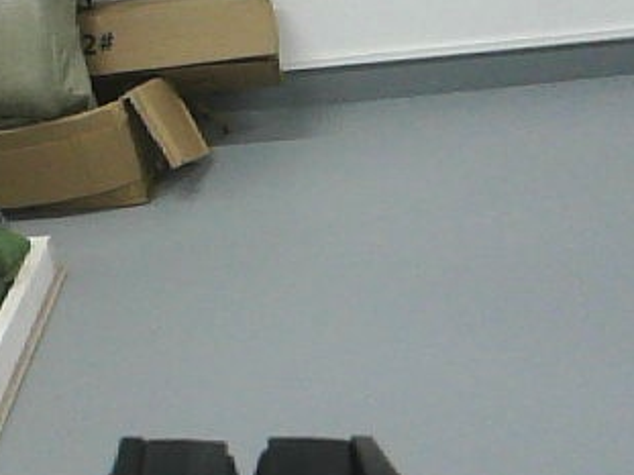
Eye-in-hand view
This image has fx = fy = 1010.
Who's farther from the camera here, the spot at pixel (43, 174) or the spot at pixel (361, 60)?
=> It's the spot at pixel (361, 60).
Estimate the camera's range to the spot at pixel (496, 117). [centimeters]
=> 259 cm or so.
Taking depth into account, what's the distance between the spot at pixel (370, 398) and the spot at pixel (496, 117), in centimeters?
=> Best guess: 119 cm.
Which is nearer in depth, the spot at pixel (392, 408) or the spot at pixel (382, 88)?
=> The spot at pixel (392, 408), by the look of it.
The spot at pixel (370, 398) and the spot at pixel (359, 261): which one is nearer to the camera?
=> Pretty sure it's the spot at pixel (370, 398).
